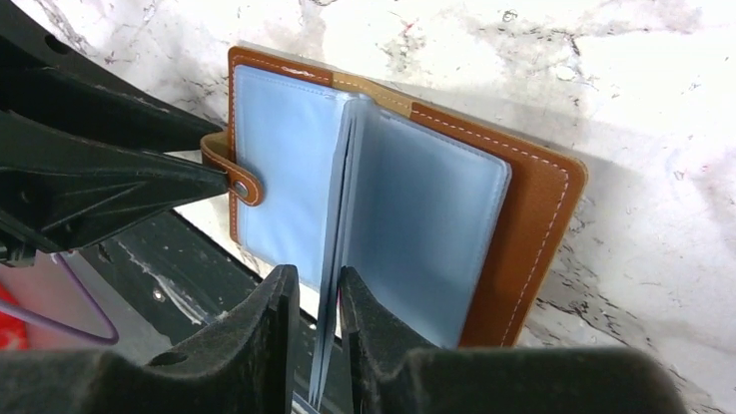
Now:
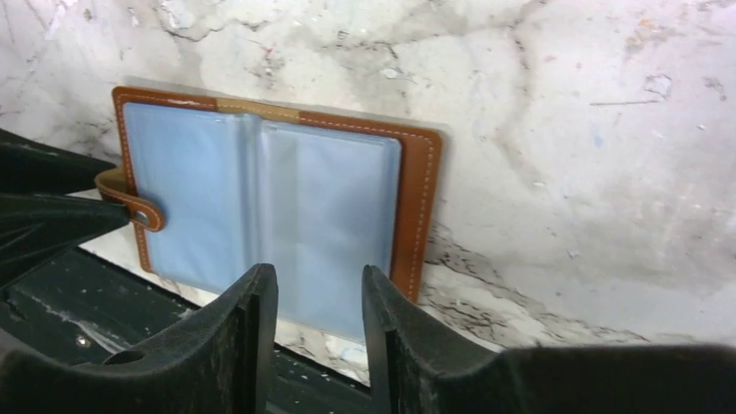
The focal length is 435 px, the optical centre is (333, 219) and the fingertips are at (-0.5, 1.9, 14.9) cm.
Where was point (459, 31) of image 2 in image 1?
[684, 27]
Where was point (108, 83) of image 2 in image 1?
[220, 41]
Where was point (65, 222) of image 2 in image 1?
[167, 183]
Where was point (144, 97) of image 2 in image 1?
[258, 61]
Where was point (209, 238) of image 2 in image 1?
[299, 223]
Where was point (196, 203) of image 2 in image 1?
[293, 183]
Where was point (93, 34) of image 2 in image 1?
out of view
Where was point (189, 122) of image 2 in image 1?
[298, 94]
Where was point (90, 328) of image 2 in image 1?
[167, 285]
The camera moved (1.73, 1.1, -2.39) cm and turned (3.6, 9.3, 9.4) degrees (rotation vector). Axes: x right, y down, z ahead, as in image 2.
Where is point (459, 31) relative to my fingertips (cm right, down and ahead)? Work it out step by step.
In image 1: (684, 27)
Lens distortion: small
With the camera's turn undone = (684, 27) rotated by (-3.6, -9.3, -9.4) degrees = (545, 34)
Parallax in x = 545 - 459 = 86 px
Pixels from centre = 545 - 333 = 212 px
Depth = (focal length · move right - pixels from centre · move ahead) / parallax = (435 · 1.73 - 212 · (-2.39)) / 86 = (752.55 - (-506.68)) / 86 = 1259.23 / 86 = 14.6 cm
Right of the camera = (x - centre x) · depth / focal length = (459 - 333) · 14.6 / 435 = 4.2 cm
Down from the camera = (y - centre y) · depth / focal length = (31 - 219) · 14.6 / 435 = -6.3 cm
Offset = (right, down, depth) - fingertips = (4.2, -6.3, 14.6) - (-0.5, 1.9, 14.9) = (4.7, -8.2, -0.3) cm
Between the fingers? no
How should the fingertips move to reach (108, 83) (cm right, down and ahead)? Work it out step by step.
In image 1: (220, 41)
Lens distortion: small
With the camera's turn undone = (220, 41) rotated by (-3.6, -9.3, -9.4) degrees = (117, 89)
Parallax in x = 117 - 108 = 9 px, too small to triangulate
Estimated depth ≈ 22.0 cm
Right of the camera ≈ -11.5 cm
Down from the camera ≈ -7.0 cm
Offset = (right, down, depth) - fingertips = (-11.5, -7.0, 22.0) - (-0.5, 1.9, 14.9) = (-11.0, -8.9, 7.1) cm
Between the fingers? no
